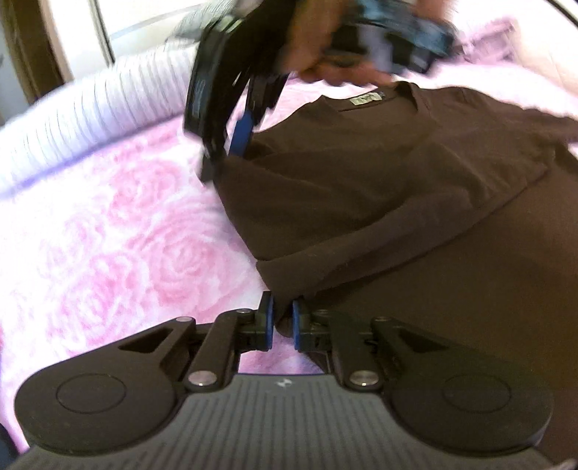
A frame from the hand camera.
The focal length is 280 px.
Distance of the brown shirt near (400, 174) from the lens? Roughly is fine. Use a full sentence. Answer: The distance from the camera to the brown shirt near (400, 174) comes out to 24 cm.
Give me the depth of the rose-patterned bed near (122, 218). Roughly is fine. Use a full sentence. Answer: The distance from the camera to the rose-patterned bed near (122, 218) is 26 cm.
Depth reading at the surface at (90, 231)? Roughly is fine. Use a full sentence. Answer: In this image, the depth of the surface at (90, 231) is roughly 25 cm.
